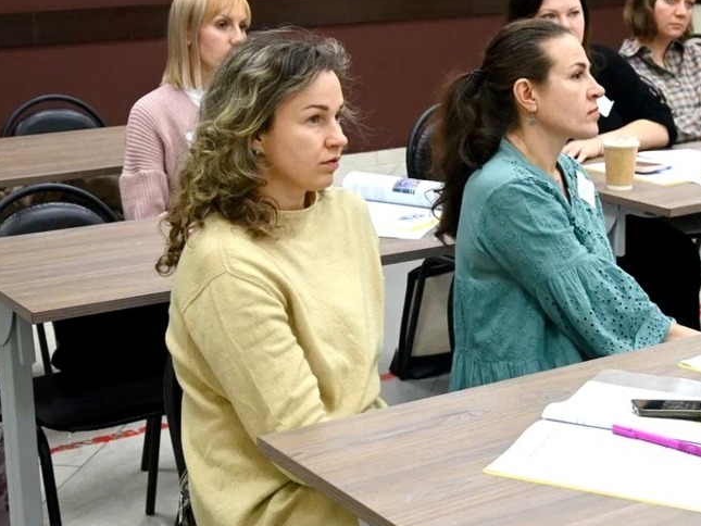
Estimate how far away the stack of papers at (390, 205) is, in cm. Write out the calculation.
Edge pixels: (341, 184), (439, 196)
Real size ≈ 25.6 cm
Size in pixels = sqrt((439 - 341)^2 + (196 - 184)^2) = 99 px
Focal length ≈ 1390 px
Depth = focal length * real size / size in pixels = 1390 * 25.6 / 99 = 359.4 cm
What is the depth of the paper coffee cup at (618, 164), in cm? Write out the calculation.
Edge pixels: (621, 136), (621, 187)
Real size ≈ 13.6 cm
Size in pixels = 187 - 136 = 51 px
Depth = focal length * real size / size in pixels = 1390 * 13.6 / 51 = 370.7 cm
